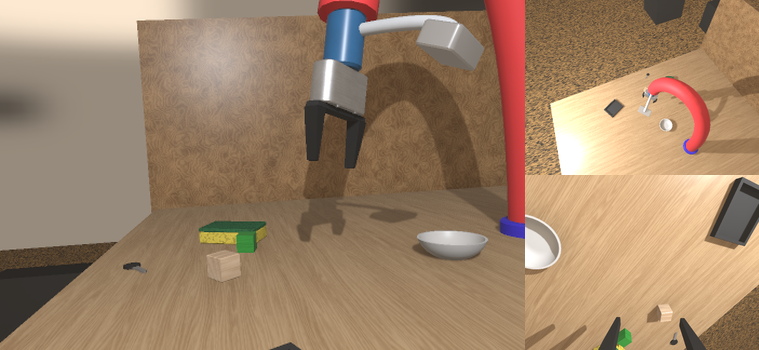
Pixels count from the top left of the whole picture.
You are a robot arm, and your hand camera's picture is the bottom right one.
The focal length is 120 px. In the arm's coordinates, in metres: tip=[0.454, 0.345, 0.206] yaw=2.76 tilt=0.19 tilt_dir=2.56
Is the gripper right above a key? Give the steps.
Key: at (674, 340)
Spot straight below the gripper: (635, 270)
Error right in the picture ≈ 0.118 m
Error up in the picture ≈ -0.245 m
Picture right, in the arm's axes = (cos(yaw), sin(yaw)) = (cos(2.76), sin(2.76)) = (-0.928, 0.372)
Picture up, in the arm's axes = (-sin(yaw), cos(yaw)) = (-0.372, -0.928)
Move = error right × picture right + error up × picture up = 0.118 × (-0.928, 0.372) + (-0.245) × (-0.372, -0.928) = (-0.018, 0.271) m
New position = tip + move = (0.454, 0.345) + (-0.018, 0.271) = (0.436, 0.616) m
Length of the move = √((-0.018)² + 0.271²) = 0.272 m
Lined up (within 0.02 m)? 0.272 ≥ 0.02, so no
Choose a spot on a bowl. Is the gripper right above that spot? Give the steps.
Bowl: at (540, 244)
Spot straight below the gripper: (635, 270)
Error right in the picture ≈ -0.158 m
Error up in the picture ≈ 0.063 m
Picture right, in the arm's axes = (cos(yaw), sin(yaw)) = (cos(2.76), sin(2.76)) = (-0.928, 0.372)
Picture up, in the arm's axes = (-sin(yaw), cos(yaw)) = (-0.372, -0.928)
Move = error right × picture right + error up × picture up = -0.158 × (-0.928, 0.372) + 0.063 × (-0.372, -0.928) = (0.123, -0.117) m
New position = tip + move = (0.454, 0.345) + (0.123, -0.117) = (0.577, 0.228) m
Length of the move = √(0.123² + (-0.117)²) = 0.170 m
Lined up (within 0.02 m)? 0.170 ≥ 0.02, so no
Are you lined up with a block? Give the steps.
Block: at (624, 337)
Spot straight below the gripper: (635, 270)
Error right in the picture ≈ -0.031 m
Error up in the picture ≈ -0.165 m
Picture right, in the arm's axes = (cos(yaw), sin(yaw)) = (cos(2.76), sin(2.76)) = (-0.928, 0.372)
Picture up, in the arm's axes = (-sin(yaw), cos(yaw)) = (-0.372, -0.928)
Move = error right × picture right + error up × picture up = -0.031 × (-0.928, 0.372) + (-0.165) × (-0.372, -0.928) = (0.090, 0.142) m
New position = tip + move = (0.454, 0.345) + (0.090, 0.142) = (0.544, 0.487) m
Length of the move = √(0.090² + 0.142²) = 0.168 m
Lined up (within 0.02 m)? 0.168 ≥ 0.02, so no
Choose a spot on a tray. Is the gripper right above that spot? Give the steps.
Tray: at (739, 213)
Spot straight below the gripper: (635, 270)
Error right in the picture ≈ 0.214 m
Error up in the picture ≈ 0.114 m
Picture right, in the arm's axes = (cos(yaw), sin(yaw)) = (cos(2.76), sin(2.76)) = (-0.928, 0.372)
Picture up, in the arm's axes = (-sin(yaw), cos(yaw)) = (-0.372, -0.928)
Move = error right × picture right + error up × picture up = 0.214 × (-0.928, 0.372) + 0.114 × (-0.372, -0.928) = (-0.241, -0.026) m
New position = tip + move = (0.454, 0.345) + (-0.241, -0.026) = (0.213, 0.319) m
Length of the move = √((-0.241)² + (-0.026)²) = 0.242 m
Lined up (within 0.02 m)? 0.242 ≥ 0.02, so no
